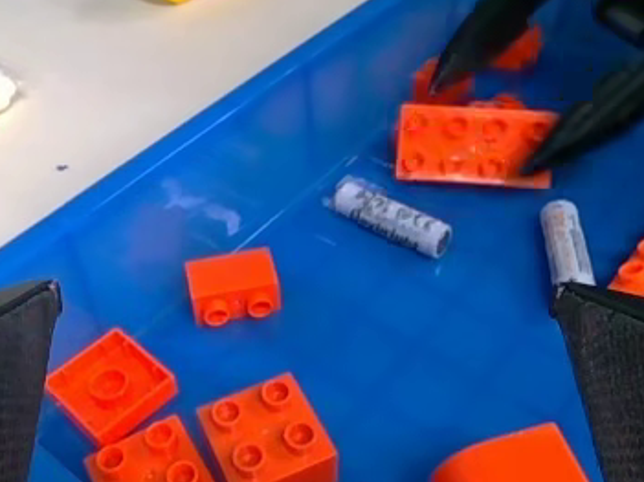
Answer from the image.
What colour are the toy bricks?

Bright orange-red

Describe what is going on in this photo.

Several orange toy bricks and two small white cylinders that look like batteries are scattered in a blue tray. Dark, blurry finger-like shapes reach in at the upper right, near a brick with two rows of studs. Dark gripper fingers show at the left and right edges.

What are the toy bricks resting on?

They are in a shiny blue tray or bin.

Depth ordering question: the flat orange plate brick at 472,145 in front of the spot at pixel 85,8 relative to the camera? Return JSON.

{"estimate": true}

